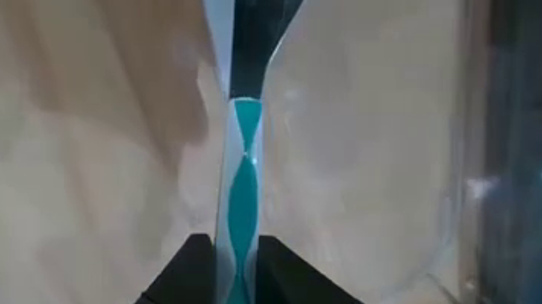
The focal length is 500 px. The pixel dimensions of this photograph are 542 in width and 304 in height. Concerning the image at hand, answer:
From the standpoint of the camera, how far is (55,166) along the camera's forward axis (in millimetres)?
119

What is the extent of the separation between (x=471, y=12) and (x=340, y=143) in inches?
1.87

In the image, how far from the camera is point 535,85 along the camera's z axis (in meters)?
0.157

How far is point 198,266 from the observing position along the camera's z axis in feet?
0.271

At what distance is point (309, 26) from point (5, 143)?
8.0cm

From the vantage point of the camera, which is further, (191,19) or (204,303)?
(191,19)

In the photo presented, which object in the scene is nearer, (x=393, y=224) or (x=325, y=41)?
(x=325, y=41)

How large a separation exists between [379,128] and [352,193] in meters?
0.022

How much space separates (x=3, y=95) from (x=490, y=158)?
145mm

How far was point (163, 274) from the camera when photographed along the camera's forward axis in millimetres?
79

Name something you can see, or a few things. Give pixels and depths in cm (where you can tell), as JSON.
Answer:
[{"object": "teal-and-white twisted-handled utensil", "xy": [239, 247], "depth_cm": 9.0}, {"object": "striped handle", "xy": [235, 294], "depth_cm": 9.0}, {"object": "slim teal-and-white striped metal-headed utensil", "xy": [242, 186]}]

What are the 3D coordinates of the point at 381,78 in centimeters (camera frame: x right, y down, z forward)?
(2.9, -2.0, 14.2)

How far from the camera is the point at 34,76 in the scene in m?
0.107

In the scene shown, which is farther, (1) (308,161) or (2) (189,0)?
(1) (308,161)

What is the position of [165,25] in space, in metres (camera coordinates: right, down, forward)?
(-0.024, -0.029, 0.113)

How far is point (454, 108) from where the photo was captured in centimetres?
15.6

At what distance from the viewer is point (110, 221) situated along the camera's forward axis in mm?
132

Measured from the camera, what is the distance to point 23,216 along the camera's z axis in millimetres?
122
